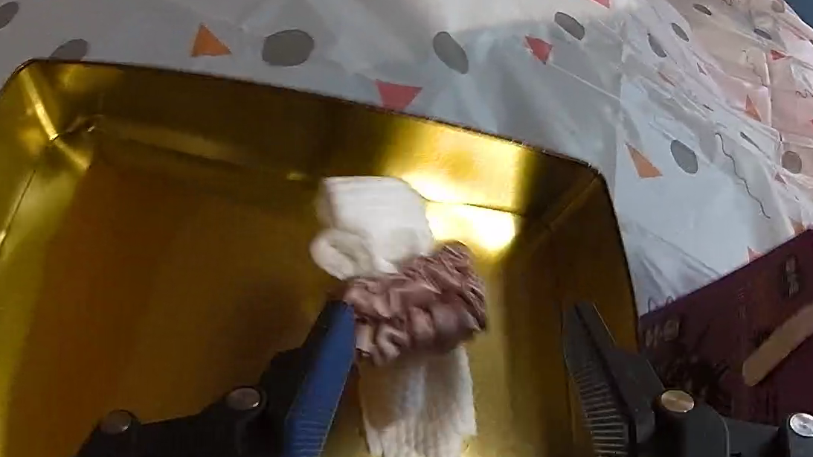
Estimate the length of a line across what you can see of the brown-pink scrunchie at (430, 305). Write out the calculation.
True size ≈ 3.1 cm
Edges: (400, 266), (433, 352)
Size in the image = √((433 − 400)² + (352 − 266)²) = 92 px
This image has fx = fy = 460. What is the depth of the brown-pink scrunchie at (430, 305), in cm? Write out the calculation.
Depth = focal length × true size / size in the image = 460 × 3.1 / 92 = 15.5 cm
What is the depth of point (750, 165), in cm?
35.1
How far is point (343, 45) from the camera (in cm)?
25.0
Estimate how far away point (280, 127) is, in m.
0.181
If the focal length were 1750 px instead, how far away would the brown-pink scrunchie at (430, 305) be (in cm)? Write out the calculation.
Depth = focal length × true size / size in the image = 1750 × 3.1 / 92 = 59.0 cm
